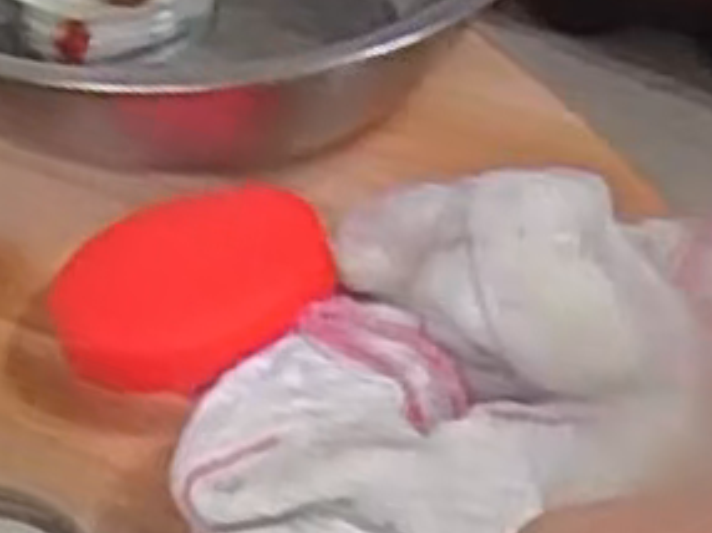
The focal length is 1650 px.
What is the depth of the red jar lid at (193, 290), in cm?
50.4
